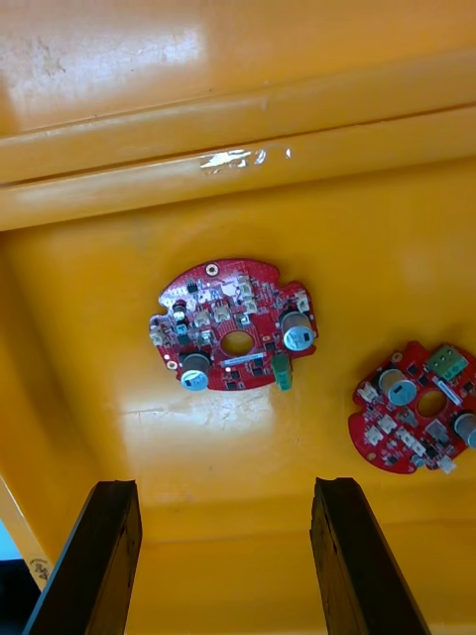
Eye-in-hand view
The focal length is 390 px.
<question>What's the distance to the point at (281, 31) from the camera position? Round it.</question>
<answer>17 centimeters</answer>
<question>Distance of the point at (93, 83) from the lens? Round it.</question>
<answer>18 centimeters</answer>
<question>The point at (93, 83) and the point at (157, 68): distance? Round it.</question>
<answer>3 centimeters</answer>
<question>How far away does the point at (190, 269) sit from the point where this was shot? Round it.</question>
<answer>21 centimeters</answer>
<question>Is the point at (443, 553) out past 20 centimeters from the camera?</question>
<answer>yes</answer>
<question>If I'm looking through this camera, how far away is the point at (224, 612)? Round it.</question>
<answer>27 centimeters</answer>
